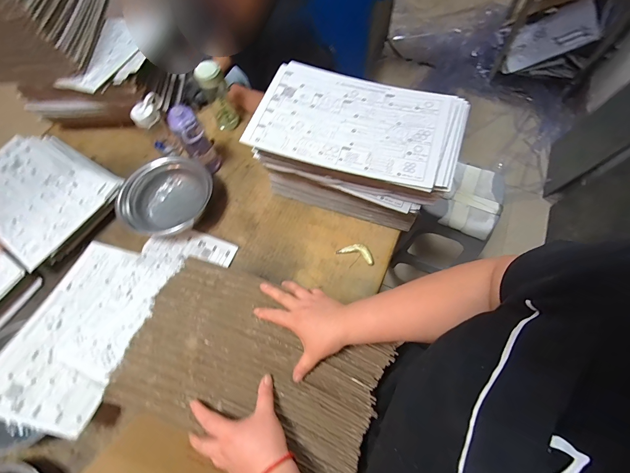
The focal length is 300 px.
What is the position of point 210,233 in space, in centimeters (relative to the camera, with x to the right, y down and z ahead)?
(-28.9, -0.9, 83.4)

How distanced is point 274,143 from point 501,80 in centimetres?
199.8

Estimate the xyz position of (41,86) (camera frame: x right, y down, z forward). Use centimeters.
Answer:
(-80.0, -43.8, 88.0)

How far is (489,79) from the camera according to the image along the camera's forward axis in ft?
6.43

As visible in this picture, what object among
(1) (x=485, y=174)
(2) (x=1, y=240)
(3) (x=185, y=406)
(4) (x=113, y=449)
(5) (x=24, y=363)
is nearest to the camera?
(3) (x=185, y=406)

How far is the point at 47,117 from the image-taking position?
96.5 centimetres

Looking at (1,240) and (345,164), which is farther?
(1,240)

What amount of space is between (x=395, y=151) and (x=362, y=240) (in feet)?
0.89

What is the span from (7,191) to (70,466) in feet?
2.43

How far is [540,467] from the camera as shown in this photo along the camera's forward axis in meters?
0.18

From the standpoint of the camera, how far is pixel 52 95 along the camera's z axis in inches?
35.66

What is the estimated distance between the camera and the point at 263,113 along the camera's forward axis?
0.66m

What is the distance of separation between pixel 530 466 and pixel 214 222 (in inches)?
31.81

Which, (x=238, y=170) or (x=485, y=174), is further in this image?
(x=485, y=174)

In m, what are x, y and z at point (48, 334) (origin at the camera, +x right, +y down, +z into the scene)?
(-0.599, 0.220, 0.677)

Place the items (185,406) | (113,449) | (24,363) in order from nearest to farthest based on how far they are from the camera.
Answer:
(185,406), (113,449), (24,363)

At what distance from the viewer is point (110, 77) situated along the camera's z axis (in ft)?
2.55

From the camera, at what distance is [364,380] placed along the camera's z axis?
45.3cm

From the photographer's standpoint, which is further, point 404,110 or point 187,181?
point 187,181

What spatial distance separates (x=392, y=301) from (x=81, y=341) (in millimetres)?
697

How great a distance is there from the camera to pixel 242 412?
0.45 metres

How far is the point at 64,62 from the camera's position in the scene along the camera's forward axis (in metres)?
0.79

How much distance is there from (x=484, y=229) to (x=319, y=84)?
78.2 cm
